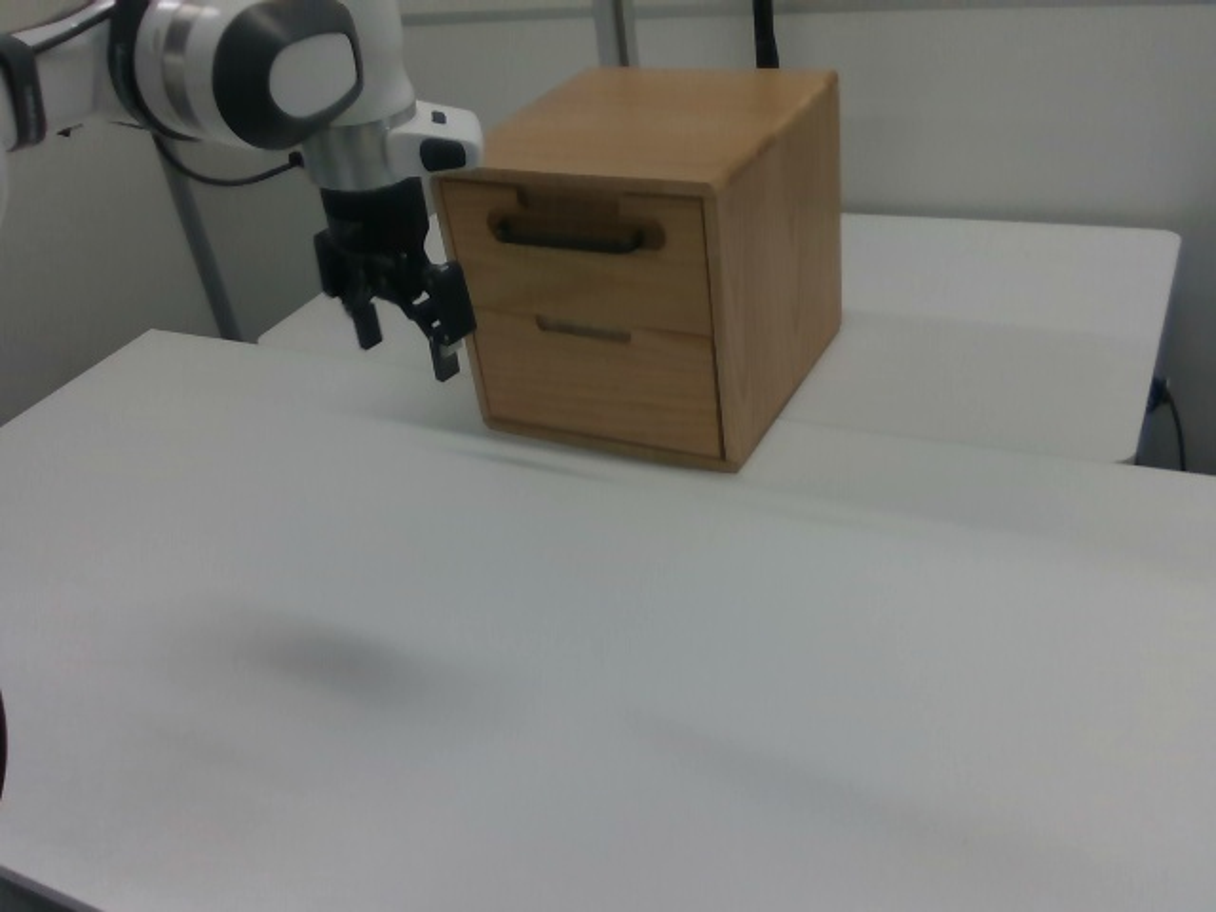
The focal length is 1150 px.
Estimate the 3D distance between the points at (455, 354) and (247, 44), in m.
0.297
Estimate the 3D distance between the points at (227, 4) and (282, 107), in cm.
6.7
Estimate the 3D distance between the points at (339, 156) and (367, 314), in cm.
18.2
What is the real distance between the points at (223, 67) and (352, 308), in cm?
28.5
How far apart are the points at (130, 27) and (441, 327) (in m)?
0.291
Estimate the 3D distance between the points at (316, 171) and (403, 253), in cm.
8.7
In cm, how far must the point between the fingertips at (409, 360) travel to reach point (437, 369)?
5.1
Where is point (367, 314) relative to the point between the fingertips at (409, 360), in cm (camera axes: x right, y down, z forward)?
-3.6, -3.9, 0.6
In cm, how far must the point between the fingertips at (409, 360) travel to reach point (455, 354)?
6.0
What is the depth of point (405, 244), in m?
0.865
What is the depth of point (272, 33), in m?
0.696
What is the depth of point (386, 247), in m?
0.859
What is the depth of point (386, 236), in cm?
85.4
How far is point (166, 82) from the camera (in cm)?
71.4
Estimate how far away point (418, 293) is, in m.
0.904
